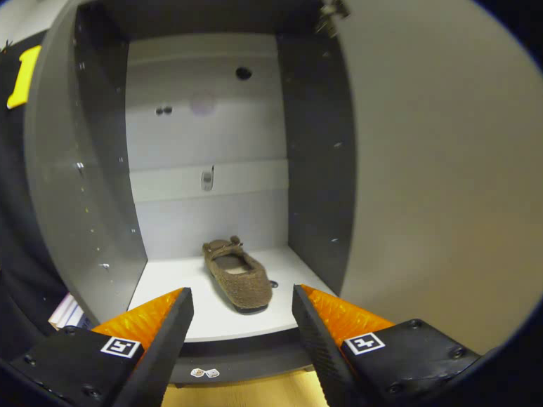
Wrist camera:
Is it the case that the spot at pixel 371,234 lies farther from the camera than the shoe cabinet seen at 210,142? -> no
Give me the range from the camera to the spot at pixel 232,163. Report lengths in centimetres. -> About 45.0 cm from the camera.
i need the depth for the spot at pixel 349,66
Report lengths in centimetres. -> Estimated at 22.7 cm.
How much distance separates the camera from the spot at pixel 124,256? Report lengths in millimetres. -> 320 mm.
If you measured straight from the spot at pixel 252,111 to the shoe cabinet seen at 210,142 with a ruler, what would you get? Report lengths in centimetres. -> It comes to 11.5 cm.
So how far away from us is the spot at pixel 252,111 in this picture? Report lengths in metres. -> 0.435 m from the camera.
